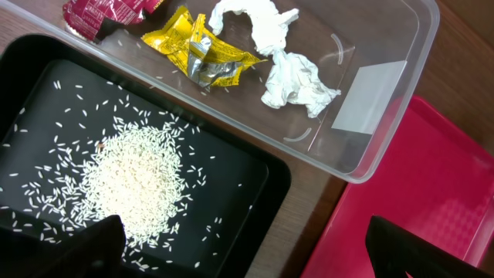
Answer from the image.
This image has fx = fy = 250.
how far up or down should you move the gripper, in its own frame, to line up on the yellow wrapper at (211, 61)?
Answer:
up by 34 mm
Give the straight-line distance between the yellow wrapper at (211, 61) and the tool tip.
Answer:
185 mm
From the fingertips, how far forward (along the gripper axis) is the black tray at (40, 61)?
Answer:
157 mm
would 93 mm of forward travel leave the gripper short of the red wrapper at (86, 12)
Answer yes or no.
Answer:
yes
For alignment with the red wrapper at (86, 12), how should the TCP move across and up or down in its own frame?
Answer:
left by 139 mm, up by 77 mm
